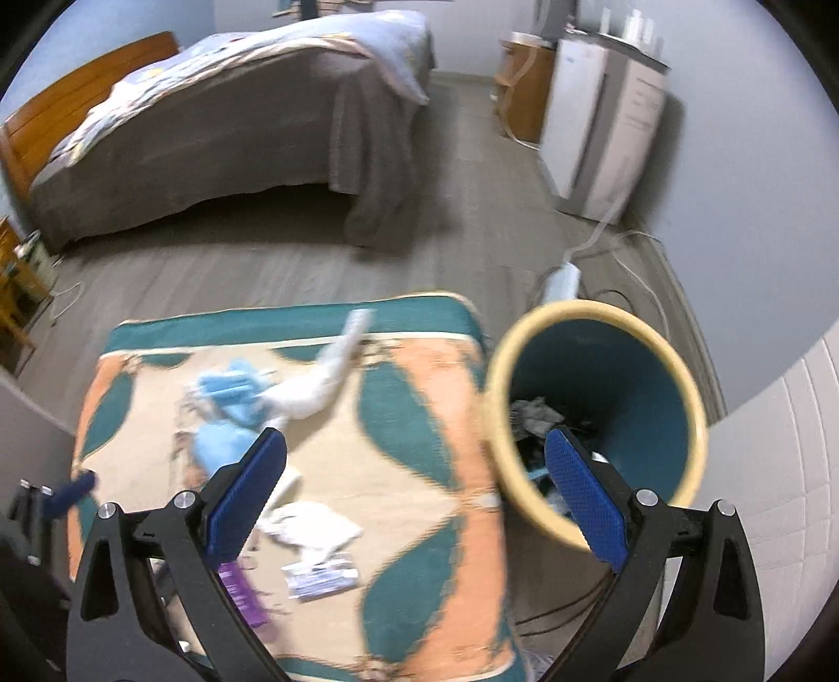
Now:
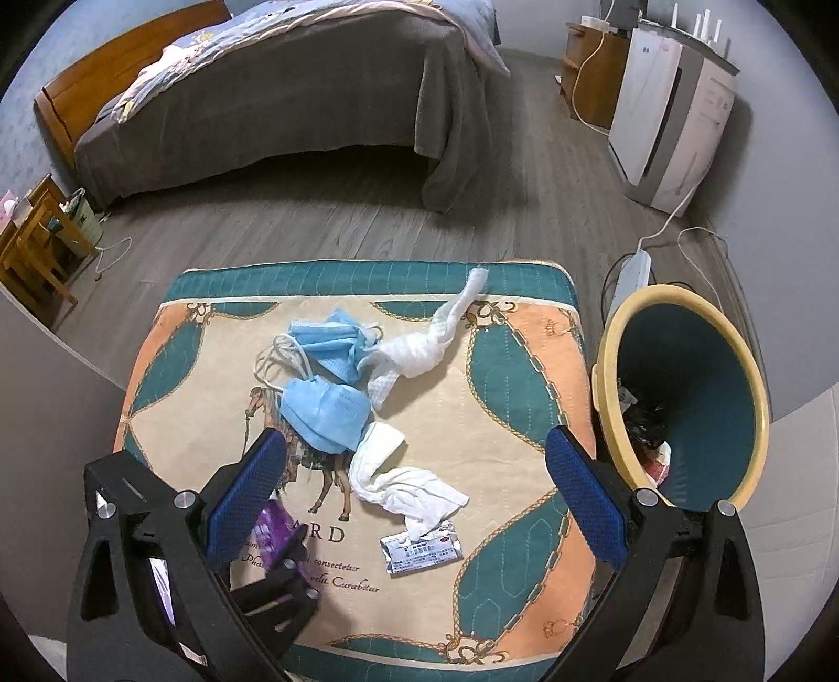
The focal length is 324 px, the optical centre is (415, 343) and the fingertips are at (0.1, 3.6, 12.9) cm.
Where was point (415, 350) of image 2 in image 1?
[301, 393]
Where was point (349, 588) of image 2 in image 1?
[264, 611]
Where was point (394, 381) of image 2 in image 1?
[287, 422]
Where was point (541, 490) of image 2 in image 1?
[430, 521]
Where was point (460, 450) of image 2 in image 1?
[351, 484]
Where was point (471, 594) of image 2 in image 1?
[373, 619]
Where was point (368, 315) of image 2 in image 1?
[266, 360]
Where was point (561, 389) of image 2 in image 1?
[448, 421]
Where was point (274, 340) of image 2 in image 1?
[189, 389]
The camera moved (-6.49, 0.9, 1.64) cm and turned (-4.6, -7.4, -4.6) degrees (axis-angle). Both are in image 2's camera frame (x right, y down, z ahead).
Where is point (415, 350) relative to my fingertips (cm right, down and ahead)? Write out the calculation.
In image 1: (301, 393)
Lens distortion: too large to triangulate
Estimated depth ≈ 25.6 cm
Right of the camera = (x − centre x) × depth ÷ focal length = (415 − 415) × 25.6 ÷ 324 = 0.0 cm
Down from the camera = (y − centre y) × depth ÷ focal length = (350 − 343) × 25.6 ÷ 324 = 0.6 cm
Offset = (right, down, depth) − fingertips = (0.0, 0.6, 25.6) − (0.1, 3.6, 12.9) = (-0.1, -3.0, 12.7) cm
Between the fingers? no
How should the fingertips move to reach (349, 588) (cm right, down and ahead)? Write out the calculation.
In image 1: (264, 611)
Lens distortion: too large to triangulate
Estimated depth ≈ 19.2 cm
Right of the camera ≈ -5.1 cm
Down from the camera ≈ 18.8 cm
Offset = (right, down, depth) − fingertips = (-5.1, 18.8, 19.2) − (0.1, 3.6, 12.9) = (-5.2, 15.2, 6.3) cm
Between the fingers? no
